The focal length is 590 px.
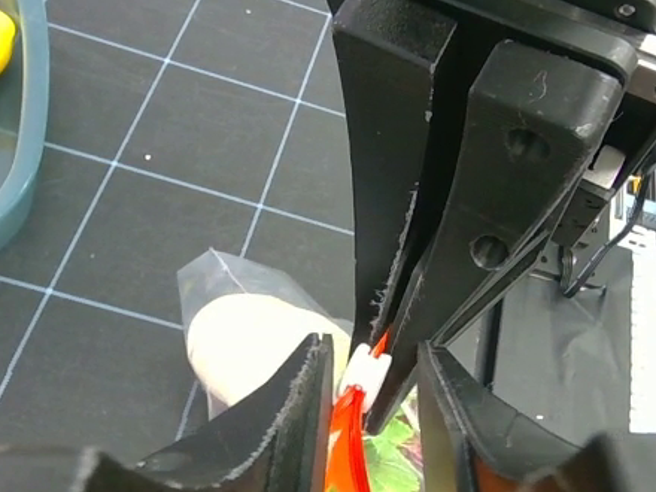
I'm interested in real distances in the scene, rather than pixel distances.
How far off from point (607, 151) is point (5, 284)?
14.87 inches

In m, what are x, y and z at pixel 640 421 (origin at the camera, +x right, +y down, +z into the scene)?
(0.225, 0.126, 0.394)

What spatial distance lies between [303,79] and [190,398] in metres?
0.274

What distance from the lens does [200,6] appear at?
0.520 meters

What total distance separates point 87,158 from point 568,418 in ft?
1.278

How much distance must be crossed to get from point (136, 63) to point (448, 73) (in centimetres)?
43.2

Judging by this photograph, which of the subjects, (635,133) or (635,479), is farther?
(635,133)

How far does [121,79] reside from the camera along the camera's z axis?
0.476 meters

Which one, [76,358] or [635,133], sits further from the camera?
[76,358]

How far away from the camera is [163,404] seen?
37.0cm

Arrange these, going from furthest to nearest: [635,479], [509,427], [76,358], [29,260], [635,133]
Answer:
[29,260]
[76,358]
[635,133]
[509,427]
[635,479]

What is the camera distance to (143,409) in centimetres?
36.7

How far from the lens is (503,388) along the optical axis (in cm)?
39.4

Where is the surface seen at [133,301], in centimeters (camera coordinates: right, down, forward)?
(-12.7, 3.7, 39.7)

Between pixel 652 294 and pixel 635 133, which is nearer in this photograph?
pixel 635 133

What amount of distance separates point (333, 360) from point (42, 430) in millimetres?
278

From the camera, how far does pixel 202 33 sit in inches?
19.99

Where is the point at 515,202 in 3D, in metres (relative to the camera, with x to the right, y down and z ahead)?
(0.037, -0.009, 0.113)

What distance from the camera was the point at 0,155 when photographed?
17.08 inches

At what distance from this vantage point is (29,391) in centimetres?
36.5

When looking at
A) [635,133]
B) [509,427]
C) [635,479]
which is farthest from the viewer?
[635,133]

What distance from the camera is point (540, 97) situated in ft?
0.303

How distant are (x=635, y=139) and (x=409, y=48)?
0.066 m
